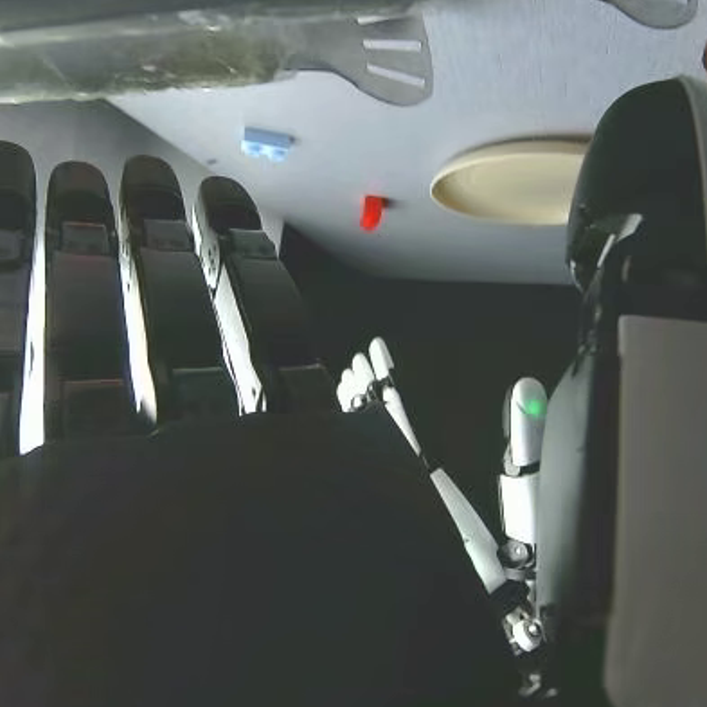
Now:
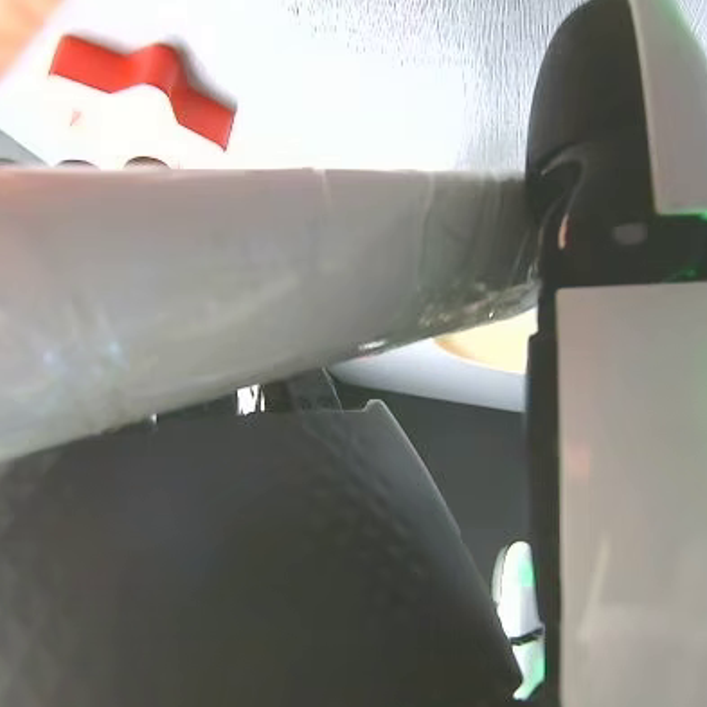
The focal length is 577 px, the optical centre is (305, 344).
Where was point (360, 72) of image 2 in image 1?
out of view
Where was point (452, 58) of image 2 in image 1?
out of view
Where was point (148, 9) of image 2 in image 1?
out of view
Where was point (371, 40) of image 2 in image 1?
out of view
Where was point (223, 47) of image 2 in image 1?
out of view
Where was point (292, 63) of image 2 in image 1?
out of view
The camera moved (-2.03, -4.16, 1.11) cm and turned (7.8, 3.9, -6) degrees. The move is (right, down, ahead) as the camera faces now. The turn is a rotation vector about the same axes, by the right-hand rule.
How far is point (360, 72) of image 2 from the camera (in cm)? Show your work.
Match in image 1: out of view, so can't triangulate
Depth ≈ 17.6 cm
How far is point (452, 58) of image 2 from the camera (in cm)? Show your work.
Match in image 1: out of view, so can't triangulate
Depth ≈ 16.2 cm
